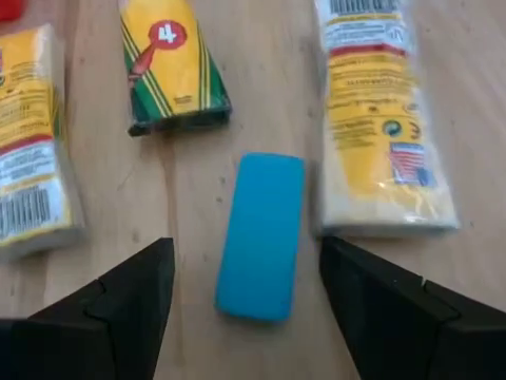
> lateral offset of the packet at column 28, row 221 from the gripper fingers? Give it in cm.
7.0 centimetres to the left
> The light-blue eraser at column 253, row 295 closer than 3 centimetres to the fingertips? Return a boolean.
true
